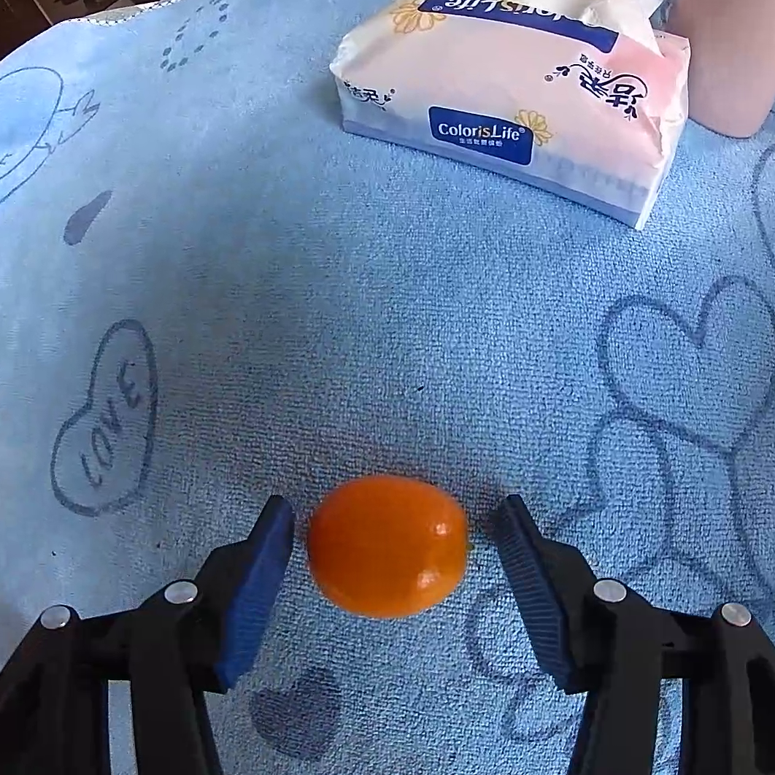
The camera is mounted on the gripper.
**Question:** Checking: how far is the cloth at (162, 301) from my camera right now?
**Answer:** 16.0 cm

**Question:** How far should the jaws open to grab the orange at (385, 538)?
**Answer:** 3.9 cm

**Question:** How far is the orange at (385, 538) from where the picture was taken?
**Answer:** 9.9 cm

